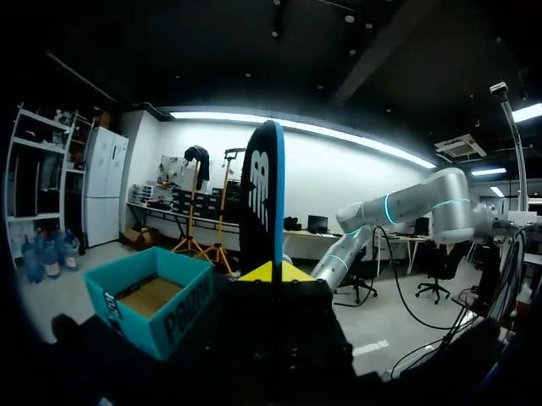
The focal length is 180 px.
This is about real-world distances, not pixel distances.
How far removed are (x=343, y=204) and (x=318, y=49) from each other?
2.61 m

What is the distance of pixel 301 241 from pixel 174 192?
241.3cm

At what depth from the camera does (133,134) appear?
2390 millimetres

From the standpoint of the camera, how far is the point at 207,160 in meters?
2.46

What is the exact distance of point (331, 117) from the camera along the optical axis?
2.83 meters

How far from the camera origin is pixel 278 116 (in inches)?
107.99

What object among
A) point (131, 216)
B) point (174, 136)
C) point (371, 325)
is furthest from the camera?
point (174, 136)

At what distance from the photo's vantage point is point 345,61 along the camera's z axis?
1.71 meters

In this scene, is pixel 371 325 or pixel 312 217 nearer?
pixel 371 325

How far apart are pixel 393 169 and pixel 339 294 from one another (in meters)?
2.78

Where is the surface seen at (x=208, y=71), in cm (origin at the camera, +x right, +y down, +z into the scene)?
(-115.5, -223.9, 237.9)

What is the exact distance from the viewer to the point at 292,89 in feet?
9.04

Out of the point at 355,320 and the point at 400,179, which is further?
the point at 400,179

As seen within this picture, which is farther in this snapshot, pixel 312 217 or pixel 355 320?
pixel 312 217

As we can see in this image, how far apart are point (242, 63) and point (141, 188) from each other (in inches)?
113.08

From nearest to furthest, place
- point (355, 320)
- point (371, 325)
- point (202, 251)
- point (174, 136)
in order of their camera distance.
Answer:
point (371, 325), point (355, 320), point (202, 251), point (174, 136)

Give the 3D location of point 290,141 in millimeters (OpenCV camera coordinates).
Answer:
(290, -1031, 3080)

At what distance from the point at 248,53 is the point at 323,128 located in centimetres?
174.0

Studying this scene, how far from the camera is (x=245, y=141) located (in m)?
3.05

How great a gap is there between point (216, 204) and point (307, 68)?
2576mm

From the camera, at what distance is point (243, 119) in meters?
2.77

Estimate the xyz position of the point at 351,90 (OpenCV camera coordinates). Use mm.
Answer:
(1114, -1582, 2085)

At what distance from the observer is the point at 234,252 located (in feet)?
10.05
